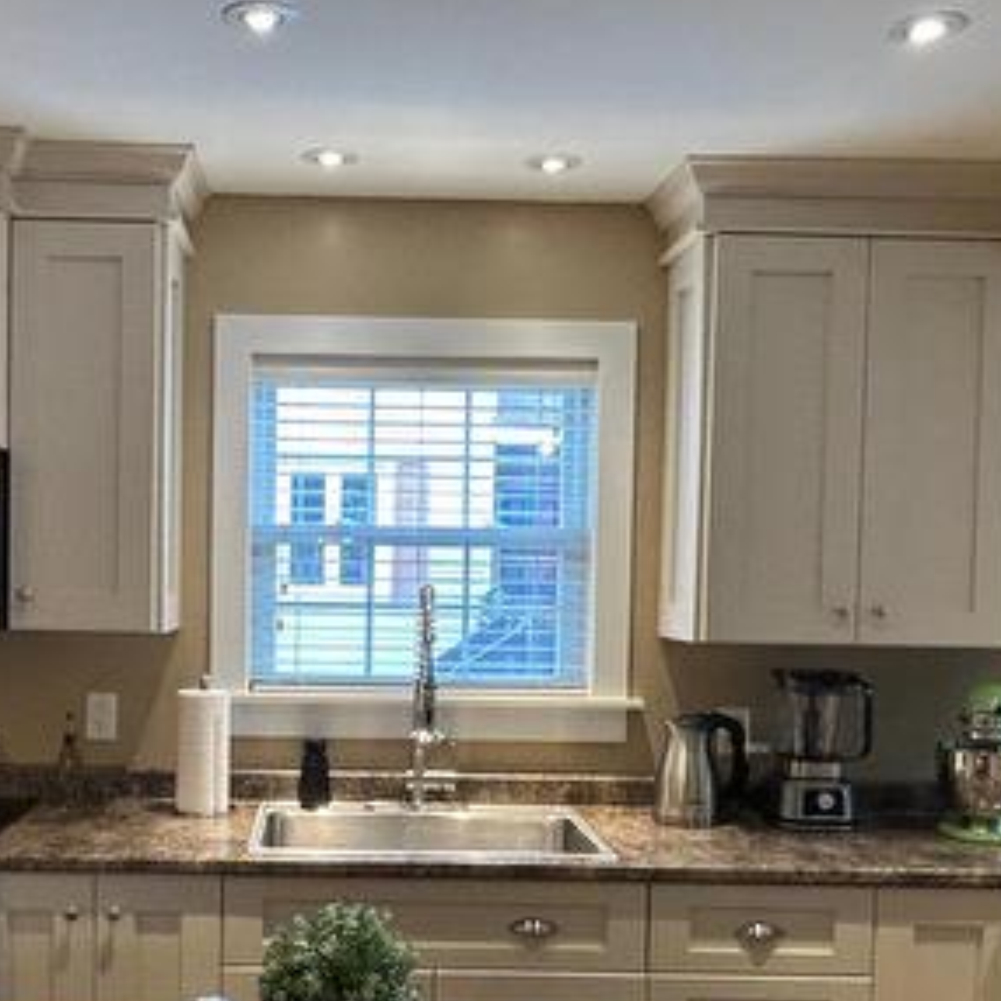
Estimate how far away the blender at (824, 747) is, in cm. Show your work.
Edge pixels: (824, 668), (824, 827)
Physical size: about 37.5 cm
Apparent size = 827 - 668 = 159 px
Focal length: about 1310 px
Depth = focal length * physical size / apparent size = 1310 * 37.5 / 159 = 309.0 cm
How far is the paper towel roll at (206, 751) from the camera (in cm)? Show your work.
Edge pixels: (206, 686), (201, 816)
Physical size: about 31.0 cm
Apparent size = sqrt((206 - 201)^2 + (816 - 686)^2) = 130 px
Depth = focal length * physical size / apparent size = 1310 * 31.0 / 130 = 312.4 cm
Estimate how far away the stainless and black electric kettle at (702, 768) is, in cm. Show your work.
Edge pixels: (701, 711), (701, 828)
Physical size: about 27.8 cm
Apparent size = 828 - 711 = 117 px
Depth = focal length * physical size / apparent size = 1310 * 27.8 / 117 = 311.3 cm
